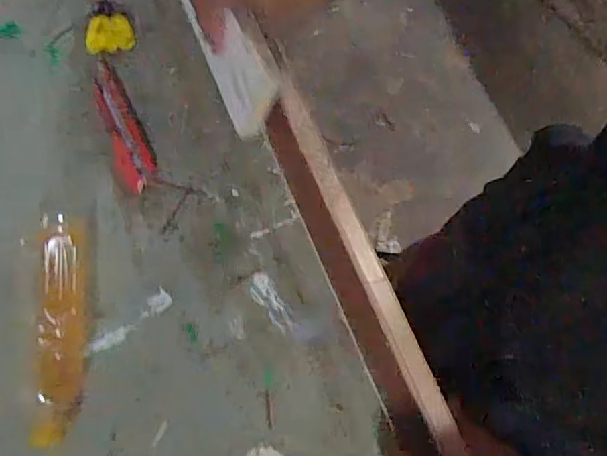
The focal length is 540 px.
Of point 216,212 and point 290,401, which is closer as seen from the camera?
point 290,401

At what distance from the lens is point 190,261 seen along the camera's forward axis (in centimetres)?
51.3

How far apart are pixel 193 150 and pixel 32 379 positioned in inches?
10.19

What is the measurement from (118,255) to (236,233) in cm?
11.3

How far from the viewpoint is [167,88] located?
0.58m

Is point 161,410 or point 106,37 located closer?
point 161,410

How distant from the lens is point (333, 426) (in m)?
0.47

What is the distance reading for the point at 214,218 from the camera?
52.4 cm

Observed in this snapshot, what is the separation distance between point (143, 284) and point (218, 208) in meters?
0.10

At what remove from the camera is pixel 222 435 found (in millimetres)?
467

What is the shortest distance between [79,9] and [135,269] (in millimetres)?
308

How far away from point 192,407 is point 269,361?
78 millimetres

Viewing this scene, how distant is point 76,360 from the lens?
471 millimetres

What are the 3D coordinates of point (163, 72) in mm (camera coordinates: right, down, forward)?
(-153, -171, 588)

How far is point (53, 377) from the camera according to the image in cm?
45.9

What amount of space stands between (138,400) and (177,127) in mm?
275

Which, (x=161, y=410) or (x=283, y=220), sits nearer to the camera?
(x=161, y=410)

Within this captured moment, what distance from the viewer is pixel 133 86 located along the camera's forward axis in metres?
0.57

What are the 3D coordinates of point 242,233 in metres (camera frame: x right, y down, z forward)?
(-0.059, 0.005, 0.518)

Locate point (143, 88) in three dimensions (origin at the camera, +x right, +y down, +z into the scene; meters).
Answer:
(-0.171, -0.149, 0.572)

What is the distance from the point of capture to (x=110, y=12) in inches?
22.80
